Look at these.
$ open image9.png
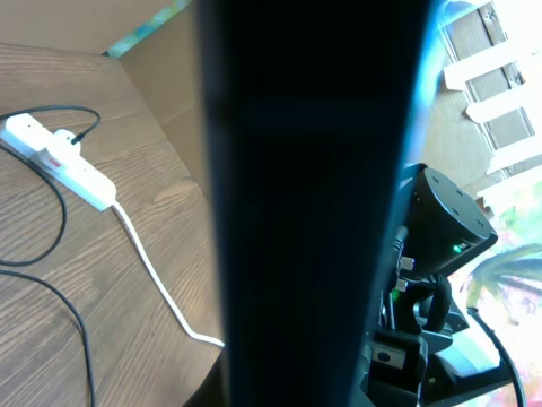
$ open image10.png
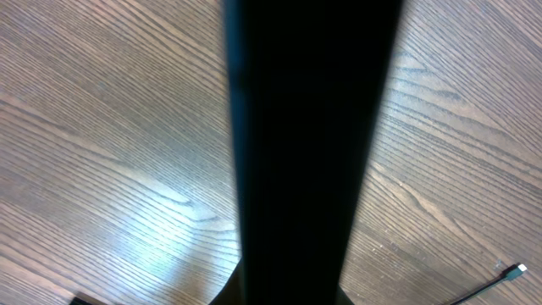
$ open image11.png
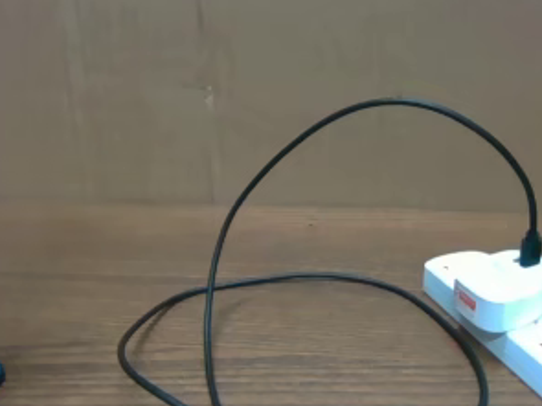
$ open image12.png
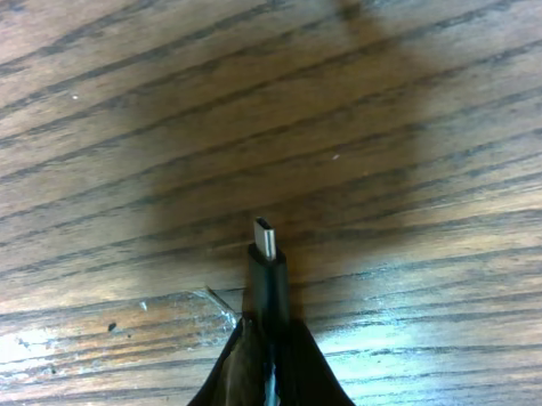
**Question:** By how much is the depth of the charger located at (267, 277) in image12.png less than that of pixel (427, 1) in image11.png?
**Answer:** 457 mm

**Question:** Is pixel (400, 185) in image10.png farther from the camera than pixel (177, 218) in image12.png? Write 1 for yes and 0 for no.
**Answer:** 1

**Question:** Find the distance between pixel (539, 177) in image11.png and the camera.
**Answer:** About 585 mm

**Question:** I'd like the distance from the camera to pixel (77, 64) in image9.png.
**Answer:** About 811 mm

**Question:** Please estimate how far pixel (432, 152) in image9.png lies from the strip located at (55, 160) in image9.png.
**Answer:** About 859 mm

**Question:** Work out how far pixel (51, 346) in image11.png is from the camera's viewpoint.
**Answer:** About 427 mm

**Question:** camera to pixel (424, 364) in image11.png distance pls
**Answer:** About 388 mm

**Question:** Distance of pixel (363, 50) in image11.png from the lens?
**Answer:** About 569 mm

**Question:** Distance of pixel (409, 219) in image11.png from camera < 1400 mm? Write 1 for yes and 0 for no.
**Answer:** 1

